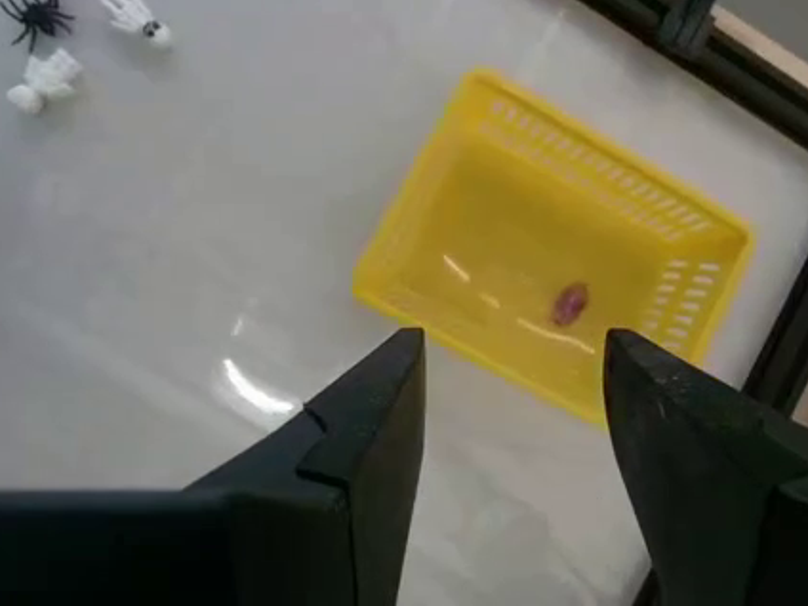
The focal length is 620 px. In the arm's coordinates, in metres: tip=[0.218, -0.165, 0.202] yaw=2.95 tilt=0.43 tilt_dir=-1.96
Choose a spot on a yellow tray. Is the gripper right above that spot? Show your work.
Yellow tray: at (435, 246)
Spot straight below the gripper: (460, 328)
Error right in the picture ≈ -0.011 m
Error up in the picture ≈ 0.041 m
Picture right, in the arm's axes = (cos(yaw), sin(yaw)) = (cos(2.95), sin(2.95)) = (-0.982, 0.190)
Picture up, in the arm's axes = (-sin(yaw), cos(yaw)) = (-0.190, -0.982)
Move = error right · picture right + error up · picture up = -0.011 · (-0.982, 0.190) + 0.041 · (-0.190, -0.982) = (0.003, -0.042) m
Goal = tip + move = (0.218, -0.165) + (0.003, -0.042) = (0.221, -0.207) m
Length of the move = √(0.003² + (-0.042)²) = 0.042 m
Lined up (within 0.02 m)? 0.042 ≥ 0.02, so no
